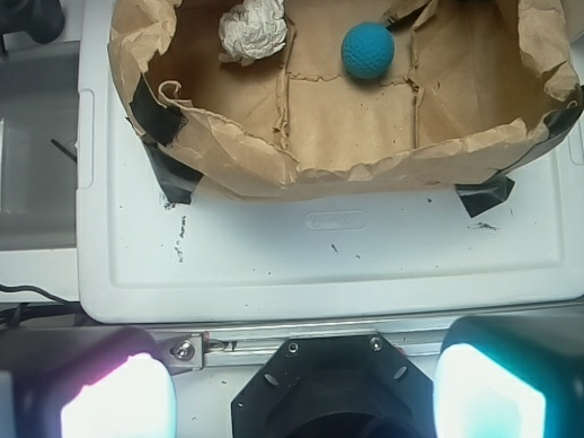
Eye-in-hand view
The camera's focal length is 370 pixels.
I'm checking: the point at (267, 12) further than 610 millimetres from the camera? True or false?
false

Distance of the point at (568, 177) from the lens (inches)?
About 11.4 inches.

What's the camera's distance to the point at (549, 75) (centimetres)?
About 18.6 centimetres.

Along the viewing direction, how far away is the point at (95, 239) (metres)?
Maybe 0.293 metres.

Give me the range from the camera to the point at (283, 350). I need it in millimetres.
That's 267 millimetres.

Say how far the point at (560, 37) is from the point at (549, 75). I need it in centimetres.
roughly 2.2 centimetres

